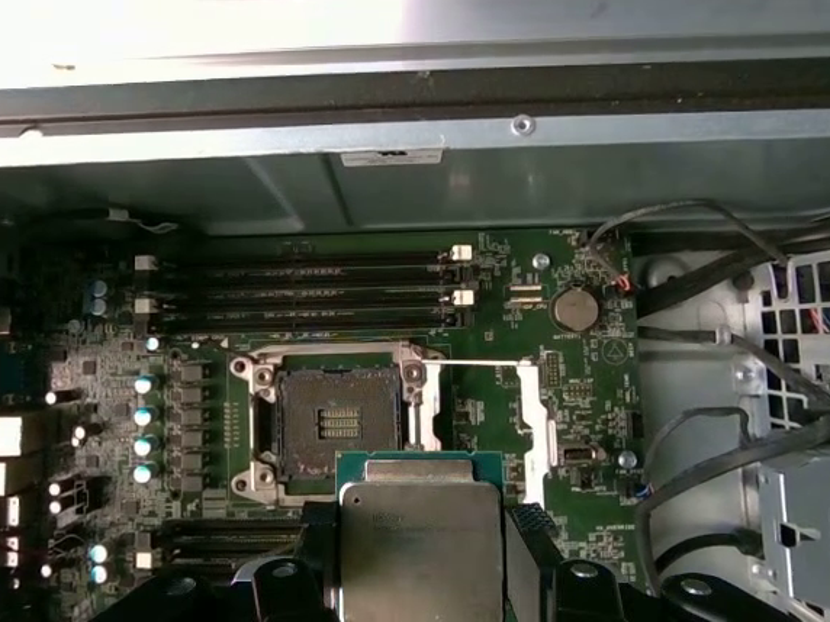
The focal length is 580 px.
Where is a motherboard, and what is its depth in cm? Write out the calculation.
Pixel: (209, 368)
Edges: (52, 434), (638, 393)
Apparent span = sqrt((638 - 52)^2 + (434 - 393)^2) = 587 px
True span ≈ 28.2 cm
Depth = focal length * true span / apparent span = 580 * 28.2 / 587 = 27.9 cm
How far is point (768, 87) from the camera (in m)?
0.129
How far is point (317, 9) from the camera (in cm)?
31.1
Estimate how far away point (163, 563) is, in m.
0.260
